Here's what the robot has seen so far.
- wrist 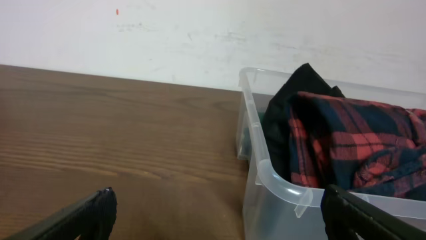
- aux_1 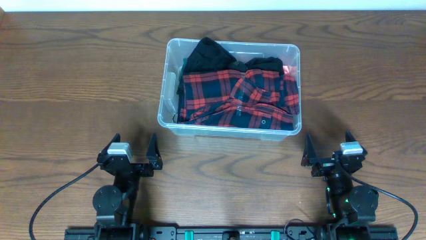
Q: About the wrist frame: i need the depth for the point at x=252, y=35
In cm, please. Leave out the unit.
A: 54.6
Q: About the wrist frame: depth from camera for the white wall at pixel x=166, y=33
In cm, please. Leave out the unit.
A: 53.9
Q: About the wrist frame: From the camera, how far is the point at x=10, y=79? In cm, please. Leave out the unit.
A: 50.0
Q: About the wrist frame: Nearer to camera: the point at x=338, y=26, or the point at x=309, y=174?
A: point at x=309, y=174
